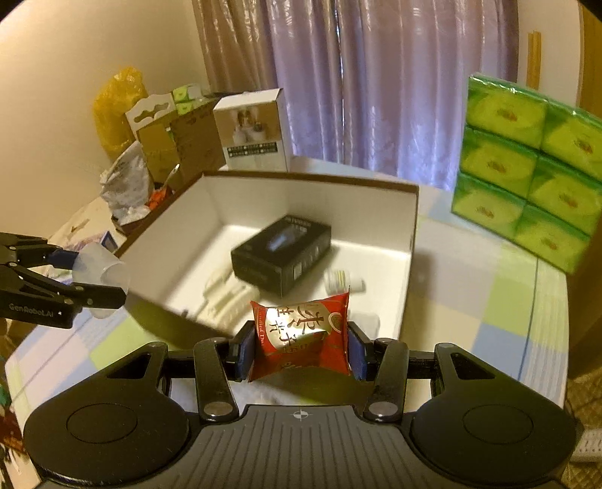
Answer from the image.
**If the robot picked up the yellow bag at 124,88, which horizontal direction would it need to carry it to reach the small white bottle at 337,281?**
right

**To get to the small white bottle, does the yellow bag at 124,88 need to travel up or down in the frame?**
down

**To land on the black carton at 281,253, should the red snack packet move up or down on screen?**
up

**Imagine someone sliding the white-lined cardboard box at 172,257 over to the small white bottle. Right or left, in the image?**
right

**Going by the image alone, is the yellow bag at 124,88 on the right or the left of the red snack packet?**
left

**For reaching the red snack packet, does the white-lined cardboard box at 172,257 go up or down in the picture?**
down

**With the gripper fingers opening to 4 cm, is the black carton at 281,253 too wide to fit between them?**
yep

